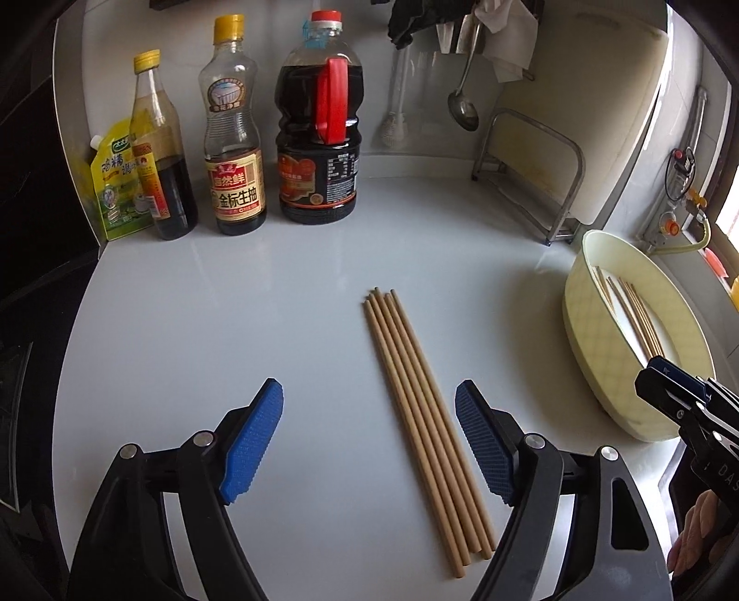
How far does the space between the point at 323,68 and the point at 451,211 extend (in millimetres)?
268

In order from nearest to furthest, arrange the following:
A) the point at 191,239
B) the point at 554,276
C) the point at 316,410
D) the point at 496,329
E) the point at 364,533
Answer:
the point at 364,533, the point at 316,410, the point at 496,329, the point at 191,239, the point at 554,276

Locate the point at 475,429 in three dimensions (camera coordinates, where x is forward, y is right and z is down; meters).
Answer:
(0.094, 0.040, 0.045)

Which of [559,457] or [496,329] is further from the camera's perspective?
[496,329]

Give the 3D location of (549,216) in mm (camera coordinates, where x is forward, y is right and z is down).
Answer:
(393, 307, -158)

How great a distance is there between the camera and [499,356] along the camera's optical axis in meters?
0.233

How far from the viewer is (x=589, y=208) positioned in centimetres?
28.8

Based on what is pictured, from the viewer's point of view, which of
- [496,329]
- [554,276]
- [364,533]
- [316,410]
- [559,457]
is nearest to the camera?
[559,457]

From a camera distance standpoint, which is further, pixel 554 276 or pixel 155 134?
pixel 554 276

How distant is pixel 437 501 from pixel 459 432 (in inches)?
2.17

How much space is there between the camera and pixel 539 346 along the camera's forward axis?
9.61 inches

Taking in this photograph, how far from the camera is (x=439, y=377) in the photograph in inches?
8.48

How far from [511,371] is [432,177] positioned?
0.382 metres

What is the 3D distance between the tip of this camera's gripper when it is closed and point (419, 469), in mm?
87

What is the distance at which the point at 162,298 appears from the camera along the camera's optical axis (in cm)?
23.4

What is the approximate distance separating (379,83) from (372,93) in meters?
0.020

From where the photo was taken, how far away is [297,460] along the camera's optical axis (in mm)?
164

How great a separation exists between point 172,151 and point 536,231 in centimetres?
52.8

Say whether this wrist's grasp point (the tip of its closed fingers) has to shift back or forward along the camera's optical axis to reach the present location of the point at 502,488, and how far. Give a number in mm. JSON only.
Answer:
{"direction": "back", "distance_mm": 65}

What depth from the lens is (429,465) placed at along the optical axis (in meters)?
0.167

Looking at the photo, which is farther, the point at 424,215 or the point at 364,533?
the point at 424,215

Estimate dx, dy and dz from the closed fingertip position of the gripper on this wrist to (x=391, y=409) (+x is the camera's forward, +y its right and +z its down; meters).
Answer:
(0.064, 0.016, 0.037)

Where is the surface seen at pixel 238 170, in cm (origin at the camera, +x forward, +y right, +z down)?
(24.5, -13.5, -14.4)

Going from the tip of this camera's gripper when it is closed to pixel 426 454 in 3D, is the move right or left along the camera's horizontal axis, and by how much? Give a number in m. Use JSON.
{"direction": "right", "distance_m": 0.039}

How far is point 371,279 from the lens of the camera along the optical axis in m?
0.279

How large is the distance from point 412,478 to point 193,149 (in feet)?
1.515

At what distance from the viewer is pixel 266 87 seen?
27.4 centimetres
